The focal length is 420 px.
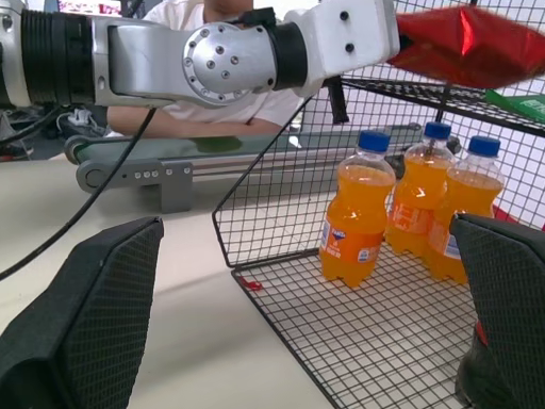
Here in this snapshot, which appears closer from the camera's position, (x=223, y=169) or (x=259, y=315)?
(x=259, y=315)

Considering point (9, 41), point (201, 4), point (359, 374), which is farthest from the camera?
point (201, 4)

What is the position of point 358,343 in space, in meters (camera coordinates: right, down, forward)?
(0.074, 0.120, 0.361)

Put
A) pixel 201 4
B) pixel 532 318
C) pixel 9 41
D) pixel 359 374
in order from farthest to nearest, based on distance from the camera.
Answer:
pixel 201 4, pixel 359 374, pixel 9 41, pixel 532 318

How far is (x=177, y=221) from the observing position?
52.7 cm

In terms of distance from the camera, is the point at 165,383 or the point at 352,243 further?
the point at 352,243

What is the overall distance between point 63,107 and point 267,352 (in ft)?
0.78

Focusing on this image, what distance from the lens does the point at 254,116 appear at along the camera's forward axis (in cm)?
91.6

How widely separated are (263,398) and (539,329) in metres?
0.26

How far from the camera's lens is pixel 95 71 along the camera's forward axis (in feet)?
0.83

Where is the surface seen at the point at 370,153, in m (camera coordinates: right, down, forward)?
(0.092, -0.047, 0.393)

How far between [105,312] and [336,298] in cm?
36.8

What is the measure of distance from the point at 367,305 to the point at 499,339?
34.3cm

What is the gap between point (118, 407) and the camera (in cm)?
7.2

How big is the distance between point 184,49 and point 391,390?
0.938ft

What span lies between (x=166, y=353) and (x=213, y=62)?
8.62 inches

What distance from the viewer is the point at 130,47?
0.840ft

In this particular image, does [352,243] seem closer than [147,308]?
No

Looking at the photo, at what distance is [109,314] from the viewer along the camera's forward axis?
0.225 ft

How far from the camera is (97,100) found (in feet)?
0.87

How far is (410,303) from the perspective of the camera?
422mm

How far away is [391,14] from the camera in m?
0.25

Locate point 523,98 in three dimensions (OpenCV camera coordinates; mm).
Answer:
(149, -63, 250)
